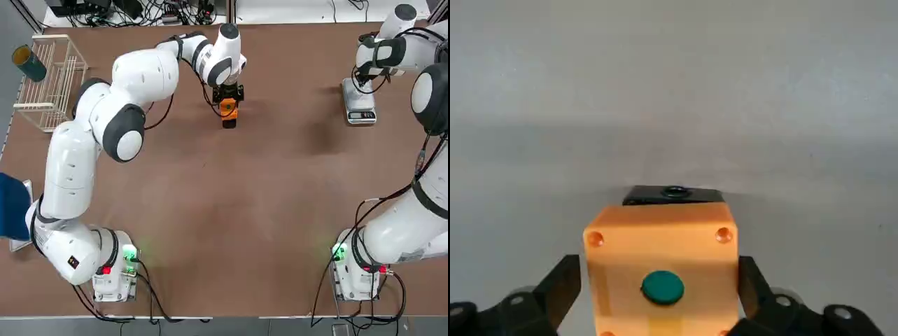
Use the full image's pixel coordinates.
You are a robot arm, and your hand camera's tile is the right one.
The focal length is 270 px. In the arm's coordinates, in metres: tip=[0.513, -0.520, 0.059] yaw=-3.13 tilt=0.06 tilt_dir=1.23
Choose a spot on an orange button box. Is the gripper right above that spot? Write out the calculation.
Orange button box: at (662, 269)
Going straight down, the gripper lands at: (660, 259)
Gap right in the picture ~ 0.002 m
Gap up in the picture ~ 0.007 m, after correcting for the viewing angle (in raw pixels, the point is below the landing spot)
Picture right, in the arm's axes = (cos(yaw), sin(yaw)) = (cos(-3.13), sin(-3.13)) = (-1.000, -0.012)
Picture up, in the arm's axes = (-sin(yaw), cos(yaw)) = (0.012, -1.000)
Move = gap right * picture right + gap up * picture up = 0.002 * (-1.000, -0.012) + 0.007 * (0.012, -1.000) = (-0.002, -0.007) m
New position = tip + move = (0.513, -0.520) + (-0.002, -0.007) = (0.511, -0.527) m
Distance to move = sqrt((-0.002)**2 + (-0.007)**2) = 0.007 m
Lined up (within 0.02 m)? 0.007 < 0.02, so yes
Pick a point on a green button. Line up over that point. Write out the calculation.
Green button: at (662, 287)
Going straight down, the gripper lands at: (660, 259)
Gap right in the picture ~ 0.002 m
Gap up in the picture ~ -0.002 m
Picture right, in the arm's axes = (cos(yaw), sin(yaw)) = (cos(-3.13), sin(-3.13)) = (-1.000, -0.012)
Picture up, in the arm's axes = (-sin(yaw), cos(yaw)) = (0.012, -1.000)
Move = gap right * picture right + gap up * picture up = 0.002 * (-1.000, -0.012) + (-0.002) * (0.012, -1.000) = (-0.002, 0.002) m
New position = tip + move = (0.513, -0.520) + (-0.002, 0.002) = (0.511, -0.518) m
Distance to move = sqrt((-0.002)**2 + 0.002**2) = 0.003 m
Lined up already (within 0.02 m)? 0.003 < 0.02, so yes
